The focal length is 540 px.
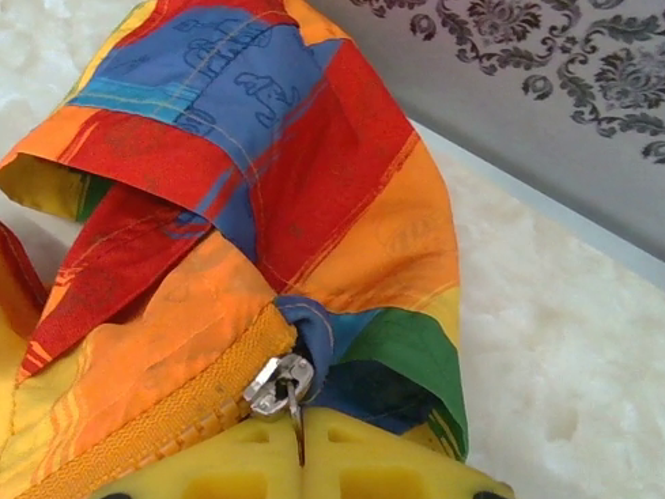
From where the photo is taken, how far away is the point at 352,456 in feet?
0.243

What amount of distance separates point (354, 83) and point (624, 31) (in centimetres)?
10.7

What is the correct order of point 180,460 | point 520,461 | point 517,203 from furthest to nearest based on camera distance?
point 517,203 > point 520,461 > point 180,460

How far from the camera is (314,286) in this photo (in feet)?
0.690

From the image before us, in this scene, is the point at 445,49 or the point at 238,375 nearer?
the point at 238,375

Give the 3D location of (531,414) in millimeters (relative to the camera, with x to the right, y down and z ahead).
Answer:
(87, 73, 244)

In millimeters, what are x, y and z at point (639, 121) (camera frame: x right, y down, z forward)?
(132, -55, 235)

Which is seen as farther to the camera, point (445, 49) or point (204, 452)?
point (445, 49)

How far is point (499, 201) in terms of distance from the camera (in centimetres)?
27.6

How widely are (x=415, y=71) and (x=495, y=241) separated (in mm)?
98

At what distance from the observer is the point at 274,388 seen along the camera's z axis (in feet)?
0.294

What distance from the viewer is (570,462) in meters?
0.239

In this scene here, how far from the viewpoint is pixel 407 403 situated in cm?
19.1

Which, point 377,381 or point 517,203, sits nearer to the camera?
point 377,381

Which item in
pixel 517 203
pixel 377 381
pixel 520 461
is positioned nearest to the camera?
pixel 377 381

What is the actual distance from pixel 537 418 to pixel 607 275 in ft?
0.259

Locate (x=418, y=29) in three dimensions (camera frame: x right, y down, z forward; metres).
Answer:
(0.041, -0.106, 0.257)

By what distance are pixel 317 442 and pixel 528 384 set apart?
0.195m

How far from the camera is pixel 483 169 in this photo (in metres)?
0.285

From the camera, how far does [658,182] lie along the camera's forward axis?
25.6cm

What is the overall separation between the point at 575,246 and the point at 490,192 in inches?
1.92

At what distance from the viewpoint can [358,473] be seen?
0.072 metres

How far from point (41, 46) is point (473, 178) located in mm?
247
